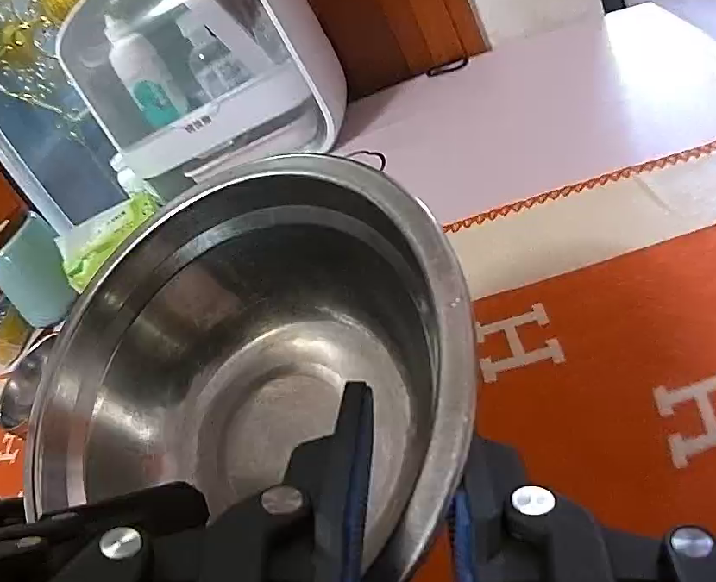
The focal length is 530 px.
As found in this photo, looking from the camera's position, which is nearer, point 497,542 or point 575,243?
point 497,542

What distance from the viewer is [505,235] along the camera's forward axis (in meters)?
0.35

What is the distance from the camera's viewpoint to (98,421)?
16.8cm

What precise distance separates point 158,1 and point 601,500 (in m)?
0.58

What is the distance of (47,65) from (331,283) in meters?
0.76

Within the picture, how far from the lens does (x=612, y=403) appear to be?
0.23 m

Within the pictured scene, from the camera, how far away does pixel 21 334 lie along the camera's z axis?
2.022ft

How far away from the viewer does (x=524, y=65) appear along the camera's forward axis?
51.6 cm

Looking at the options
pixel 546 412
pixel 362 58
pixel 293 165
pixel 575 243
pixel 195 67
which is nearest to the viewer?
pixel 293 165

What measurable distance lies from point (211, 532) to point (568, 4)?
2.182 feet

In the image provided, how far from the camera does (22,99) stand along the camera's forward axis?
2.282 feet

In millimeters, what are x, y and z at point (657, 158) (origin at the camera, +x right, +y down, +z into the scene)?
(216, -95, 329)

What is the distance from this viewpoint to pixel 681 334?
238mm

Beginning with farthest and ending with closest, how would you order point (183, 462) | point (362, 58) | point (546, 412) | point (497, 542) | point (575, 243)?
point (362, 58), point (575, 243), point (546, 412), point (183, 462), point (497, 542)

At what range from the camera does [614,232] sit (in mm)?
306

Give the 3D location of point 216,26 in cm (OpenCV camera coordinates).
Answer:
(-14.3, -25.6, 45.7)

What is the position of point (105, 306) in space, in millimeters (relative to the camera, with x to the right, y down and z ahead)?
(-91, 6, 174)

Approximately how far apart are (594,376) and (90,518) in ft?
0.77

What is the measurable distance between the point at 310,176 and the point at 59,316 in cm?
59.2

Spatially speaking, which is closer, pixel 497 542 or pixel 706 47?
pixel 497 542

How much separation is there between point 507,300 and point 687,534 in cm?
25.4

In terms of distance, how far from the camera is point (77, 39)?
483mm

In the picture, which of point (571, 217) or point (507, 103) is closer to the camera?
point (571, 217)
